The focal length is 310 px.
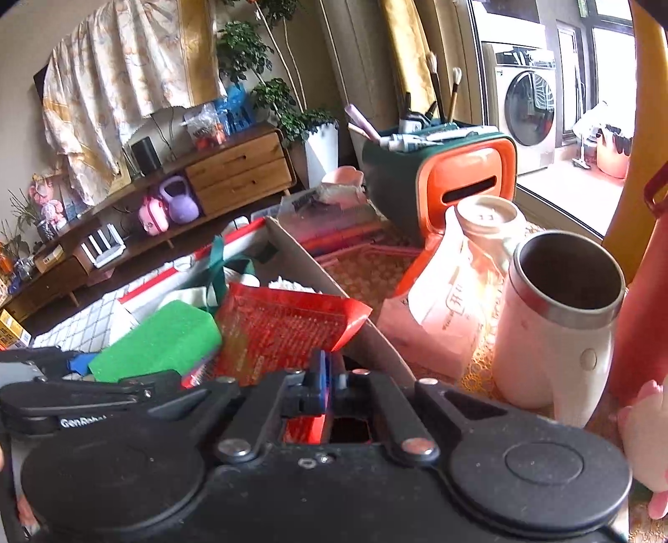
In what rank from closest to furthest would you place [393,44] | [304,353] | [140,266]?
[304,353] → [393,44] → [140,266]

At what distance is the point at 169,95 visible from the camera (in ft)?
4.079

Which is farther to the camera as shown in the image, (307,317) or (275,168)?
(275,168)

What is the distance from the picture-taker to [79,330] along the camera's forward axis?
483 mm

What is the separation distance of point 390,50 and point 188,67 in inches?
41.75

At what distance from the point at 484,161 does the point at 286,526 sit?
1.369 feet

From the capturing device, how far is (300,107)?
1.498 meters

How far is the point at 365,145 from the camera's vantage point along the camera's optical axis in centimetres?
41.0

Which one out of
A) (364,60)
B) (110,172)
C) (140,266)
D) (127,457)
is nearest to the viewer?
(127,457)

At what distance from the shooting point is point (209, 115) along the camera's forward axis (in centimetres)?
134.2

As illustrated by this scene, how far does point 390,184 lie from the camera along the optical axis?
383 mm

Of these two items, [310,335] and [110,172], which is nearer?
[310,335]

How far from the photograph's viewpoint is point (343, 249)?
1.496 feet

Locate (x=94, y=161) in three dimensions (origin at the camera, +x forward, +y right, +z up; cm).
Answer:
(133.4, -136.6, 71.9)

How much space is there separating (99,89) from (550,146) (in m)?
2.757

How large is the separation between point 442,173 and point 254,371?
0.973 feet

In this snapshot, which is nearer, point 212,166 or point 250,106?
point 212,166

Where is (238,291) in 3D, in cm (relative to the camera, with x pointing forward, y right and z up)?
(24.1, -7.1, -0.6)

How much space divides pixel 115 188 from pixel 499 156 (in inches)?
75.90

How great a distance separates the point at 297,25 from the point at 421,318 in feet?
5.716

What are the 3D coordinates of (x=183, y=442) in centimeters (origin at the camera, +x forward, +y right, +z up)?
(5.4, -3.0, -3.3)

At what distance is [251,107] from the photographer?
1.577 metres

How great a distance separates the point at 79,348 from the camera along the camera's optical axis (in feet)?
1.438
